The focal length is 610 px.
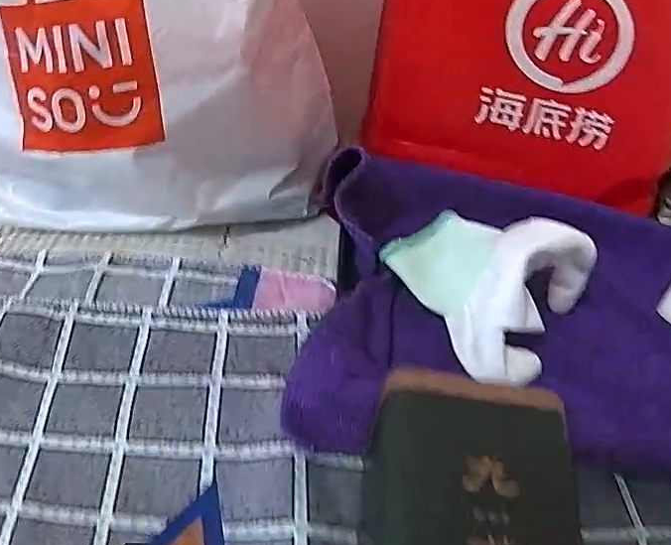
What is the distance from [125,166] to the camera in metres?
0.318

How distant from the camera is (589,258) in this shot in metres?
0.318

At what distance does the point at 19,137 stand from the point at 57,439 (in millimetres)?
172

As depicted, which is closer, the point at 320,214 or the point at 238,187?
the point at 238,187

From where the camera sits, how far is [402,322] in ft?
1.102

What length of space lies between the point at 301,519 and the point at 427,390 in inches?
3.05

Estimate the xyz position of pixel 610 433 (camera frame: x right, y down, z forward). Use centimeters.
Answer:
(13.3, 7.2, 26.4)

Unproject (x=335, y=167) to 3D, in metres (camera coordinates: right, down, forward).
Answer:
(0.000, -0.065, 0.371)

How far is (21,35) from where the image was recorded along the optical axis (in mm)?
269

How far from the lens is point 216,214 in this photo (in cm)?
36.4

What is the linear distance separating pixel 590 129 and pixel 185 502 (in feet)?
1.144

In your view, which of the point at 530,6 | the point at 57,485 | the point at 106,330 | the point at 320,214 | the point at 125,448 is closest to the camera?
the point at 57,485

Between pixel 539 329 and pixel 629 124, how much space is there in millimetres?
184

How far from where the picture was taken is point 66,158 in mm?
314

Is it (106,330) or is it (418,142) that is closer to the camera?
(106,330)

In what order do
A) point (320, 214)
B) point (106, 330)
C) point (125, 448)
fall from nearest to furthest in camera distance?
point (125, 448), point (106, 330), point (320, 214)

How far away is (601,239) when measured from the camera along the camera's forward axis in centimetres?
42.4

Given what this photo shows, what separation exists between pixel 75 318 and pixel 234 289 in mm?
92

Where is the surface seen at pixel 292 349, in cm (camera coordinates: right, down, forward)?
(-2.3, 4.0, 31.7)

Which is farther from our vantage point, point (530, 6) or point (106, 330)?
point (530, 6)

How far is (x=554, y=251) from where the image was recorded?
305mm

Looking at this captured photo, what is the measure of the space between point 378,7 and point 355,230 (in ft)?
0.685

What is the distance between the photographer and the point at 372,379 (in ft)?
0.856
